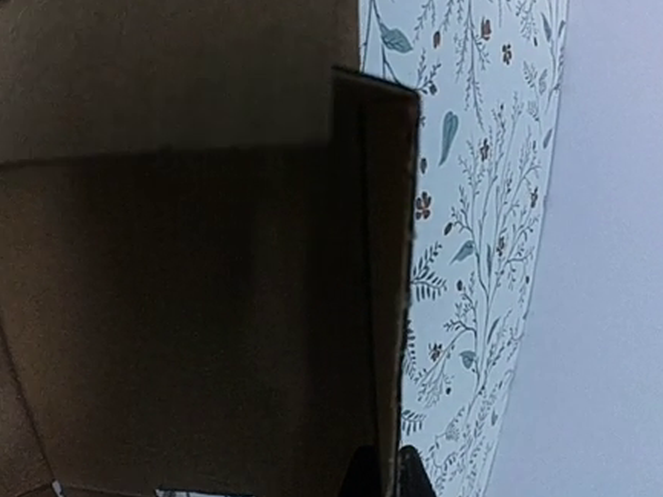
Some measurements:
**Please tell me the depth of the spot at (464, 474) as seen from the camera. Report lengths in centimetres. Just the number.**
45.0

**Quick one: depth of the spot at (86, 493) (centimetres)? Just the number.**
14.8

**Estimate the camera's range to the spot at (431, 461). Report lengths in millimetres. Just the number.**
377

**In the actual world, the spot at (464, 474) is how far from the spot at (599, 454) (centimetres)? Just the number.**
13.9

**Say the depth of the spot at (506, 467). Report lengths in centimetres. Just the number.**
50.9

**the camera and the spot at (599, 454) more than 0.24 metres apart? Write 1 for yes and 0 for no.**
1

